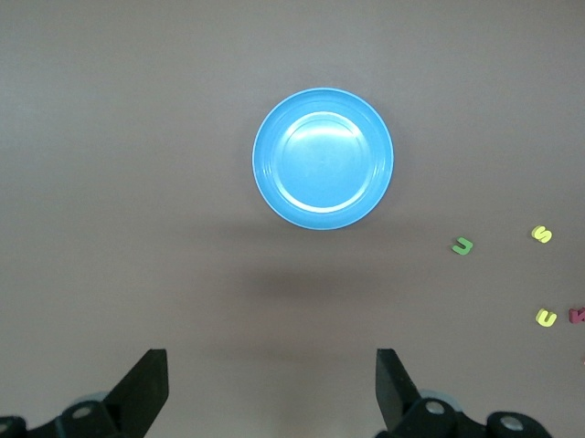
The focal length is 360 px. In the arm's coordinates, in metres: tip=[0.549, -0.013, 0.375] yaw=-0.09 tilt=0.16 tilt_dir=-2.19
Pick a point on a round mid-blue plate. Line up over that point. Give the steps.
Round mid-blue plate: at (324, 154)
Where the gripper would land: (308, 209)
Gap right in the picture: about 0.022 m
Gap up in the picture: about 0.078 m
Picture right, in the arm's axes = (cos(yaw), sin(yaw)) = (cos(-0.09), sin(-0.09)) = (0.996, -0.090)
Picture up, in the arm's axes = (-sin(yaw), cos(yaw)) = (0.090, 0.996)
Move = gap right * picture right + gap up * picture up = 0.022 * (0.996, -0.090) + 0.078 * (0.090, 0.996) = (0.029, 0.076) m
Target = tip + move = (0.549, -0.013) + (0.029, 0.076) = (0.578, 0.063) m
Length of the move = sqrt(0.029^2 + 0.076^2) = 0.081 m
Lined up before the move (within 0.02 m)? 0.081 >= 0.02, so no
